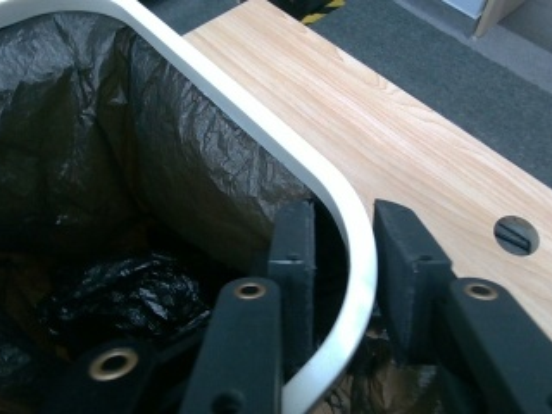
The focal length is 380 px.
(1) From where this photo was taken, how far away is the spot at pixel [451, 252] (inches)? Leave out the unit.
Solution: 15.4
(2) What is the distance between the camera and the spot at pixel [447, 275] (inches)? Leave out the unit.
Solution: 2.7
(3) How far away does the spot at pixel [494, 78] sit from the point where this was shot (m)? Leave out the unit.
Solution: 1.317
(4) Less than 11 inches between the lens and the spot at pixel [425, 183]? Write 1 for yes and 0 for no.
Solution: 0
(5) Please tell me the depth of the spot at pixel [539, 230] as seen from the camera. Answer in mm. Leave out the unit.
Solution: 394
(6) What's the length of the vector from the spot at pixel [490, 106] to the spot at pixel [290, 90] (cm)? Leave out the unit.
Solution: 105.5
